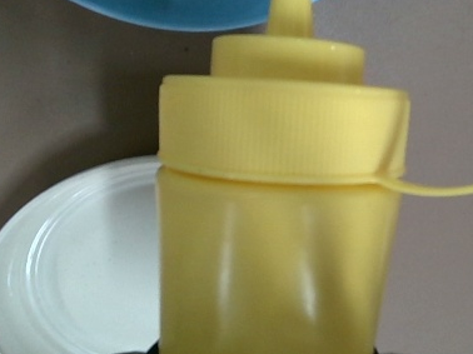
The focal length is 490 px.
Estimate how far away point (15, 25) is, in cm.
21.0
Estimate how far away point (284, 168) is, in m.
0.076
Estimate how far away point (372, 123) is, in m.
0.080
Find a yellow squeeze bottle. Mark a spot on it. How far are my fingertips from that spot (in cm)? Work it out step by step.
Where the fingertips would meet: pixel (274, 330), depth ≈ 16.4 cm
Yellow squeeze bottle: pixel (275, 214), depth ≈ 7.8 cm
Ahead = object depth - fingertip depth = 7.8 - 16.4 = -8.6 cm
Right of the fingertips ≈ 0.6 cm
Down from the fingertips ≈ -5.0 cm
Straight-line distance = √(ahead² + right² + down²) = √((-8.6)² + 0.6² + (-5.0)²) = 10.0 cm
